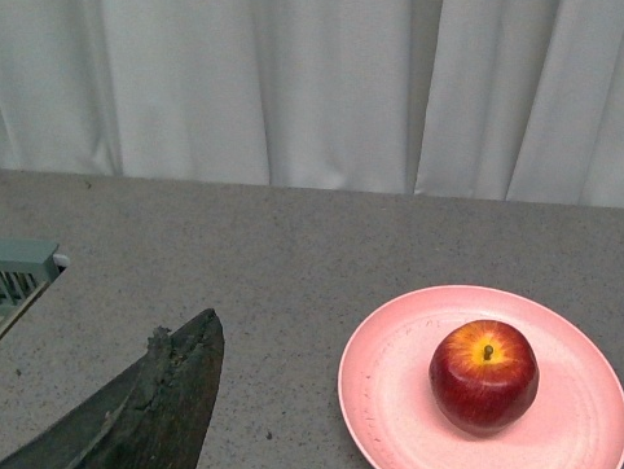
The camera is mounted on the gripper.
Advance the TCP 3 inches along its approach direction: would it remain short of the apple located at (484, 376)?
Yes

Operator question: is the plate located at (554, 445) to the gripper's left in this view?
No

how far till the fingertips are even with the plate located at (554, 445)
About 7.1 inches, forward only.

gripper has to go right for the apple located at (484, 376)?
Yes

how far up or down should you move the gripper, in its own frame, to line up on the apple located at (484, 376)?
You'd move 7.9 inches down.

